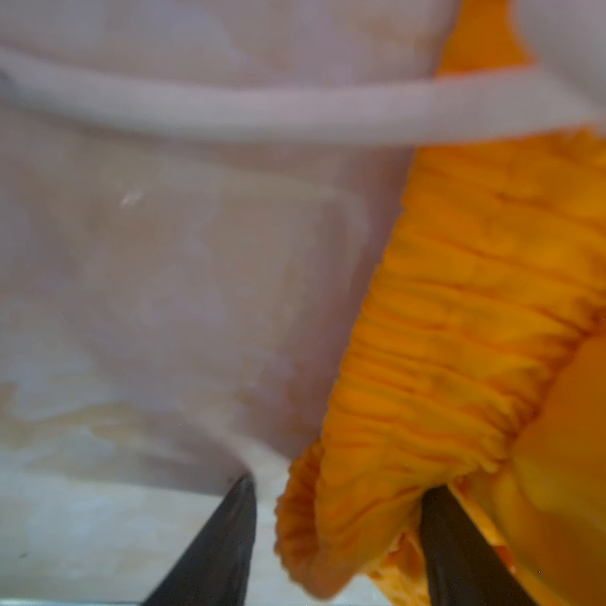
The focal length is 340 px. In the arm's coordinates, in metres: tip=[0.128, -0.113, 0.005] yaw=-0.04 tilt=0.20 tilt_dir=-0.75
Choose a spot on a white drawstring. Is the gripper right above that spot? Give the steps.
White drawstring: pixel (232, 112)
Going straight down, the gripper lands at: (335, 499)
Offset right in the image ≈ -0.013 m
Offset up in the image ≈ 0.089 m
Image right, in the arm's axes = (cos(yaw), sin(yaw)) = (cos(-0.04), sin(-0.04)) = (0.999, -0.040)
Image up, in the arm's axes = (-sin(yaw), cos(yaw)) = (0.040, 0.999)
Move = offset right * image right + offset up * image up = -0.013 * (0.999, -0.040) + 0.089 * (0.040, 0.999) = (-0.009, 0.089) m
Goal = tip + move = (0.128, -0.113) + (-0.009, 0.089) = (0.119, -0.024) m
Distance to move = sqrt((-0.009)^2 + 0.089^2) = 0.089 m
Lined up (within 0.02 m)? 0.089 >= 0.02, so no
